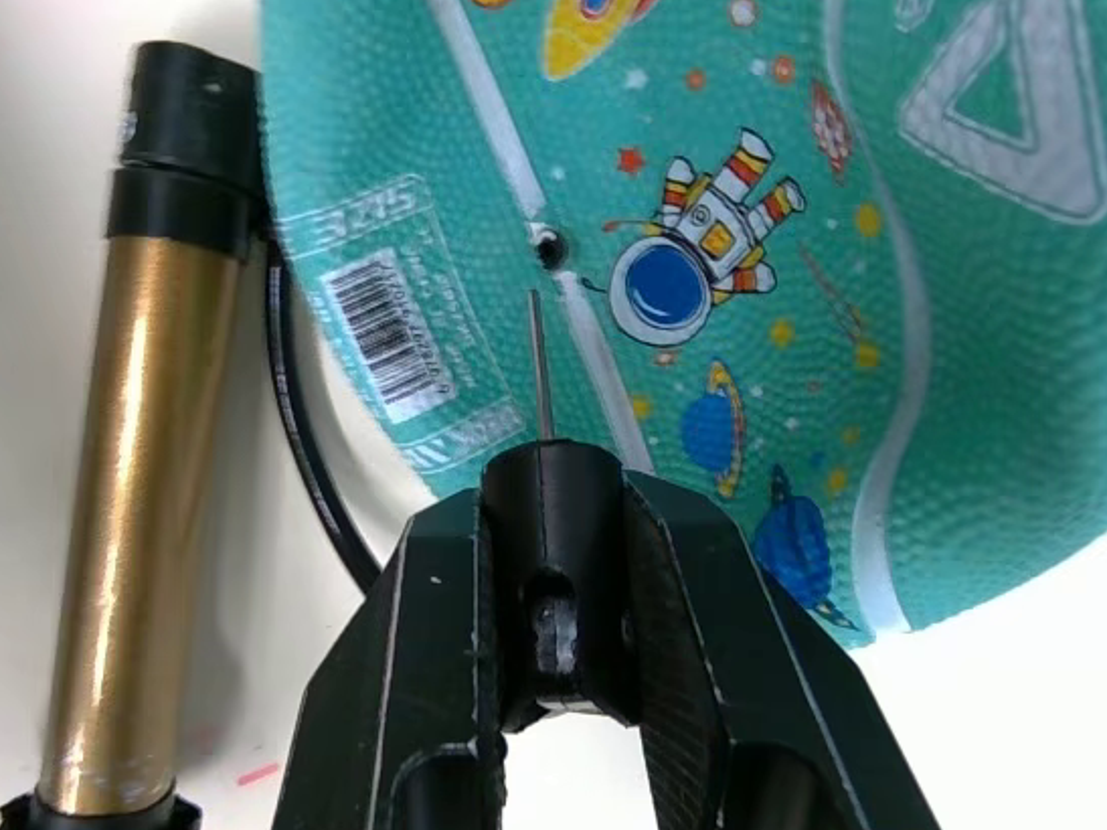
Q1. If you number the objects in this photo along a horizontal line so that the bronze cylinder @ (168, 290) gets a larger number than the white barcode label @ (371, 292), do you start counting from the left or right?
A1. right

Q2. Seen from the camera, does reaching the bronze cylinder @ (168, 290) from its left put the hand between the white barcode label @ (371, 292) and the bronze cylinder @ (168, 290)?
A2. no

